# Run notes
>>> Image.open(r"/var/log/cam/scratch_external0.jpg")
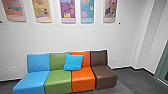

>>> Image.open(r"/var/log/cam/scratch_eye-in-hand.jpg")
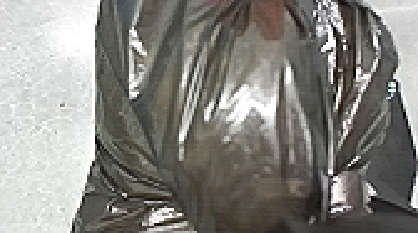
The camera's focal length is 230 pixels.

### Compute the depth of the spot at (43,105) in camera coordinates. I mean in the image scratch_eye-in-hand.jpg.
64.8 cm

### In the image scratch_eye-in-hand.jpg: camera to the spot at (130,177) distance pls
14.5 cm

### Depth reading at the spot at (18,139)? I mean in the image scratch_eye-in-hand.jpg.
62.6 cm

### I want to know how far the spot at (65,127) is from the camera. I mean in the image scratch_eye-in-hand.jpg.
65.7 cm

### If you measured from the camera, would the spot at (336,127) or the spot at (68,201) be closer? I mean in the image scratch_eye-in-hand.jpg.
the spot at (336,127)

